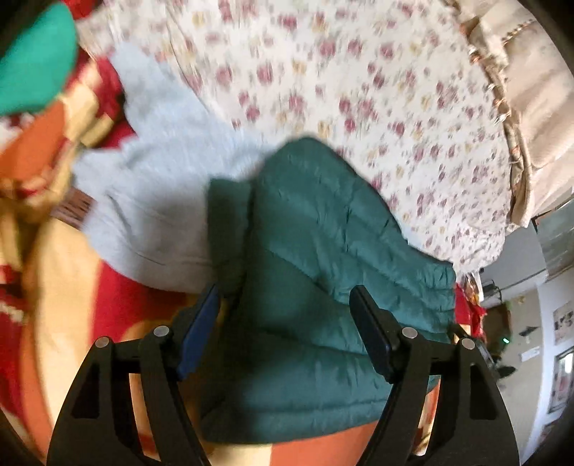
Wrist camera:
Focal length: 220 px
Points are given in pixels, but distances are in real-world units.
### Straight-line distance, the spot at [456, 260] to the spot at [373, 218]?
23.5 in.

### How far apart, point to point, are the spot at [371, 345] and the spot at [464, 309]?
30.1 in.

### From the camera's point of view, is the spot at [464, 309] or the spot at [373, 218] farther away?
The spot at [464, 309].

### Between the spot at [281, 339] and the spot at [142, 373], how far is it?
3.4 in.

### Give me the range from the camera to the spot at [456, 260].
22.1 in.

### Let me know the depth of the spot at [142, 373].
1.9 in.

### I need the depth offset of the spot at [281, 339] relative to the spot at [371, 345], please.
1.7 in.

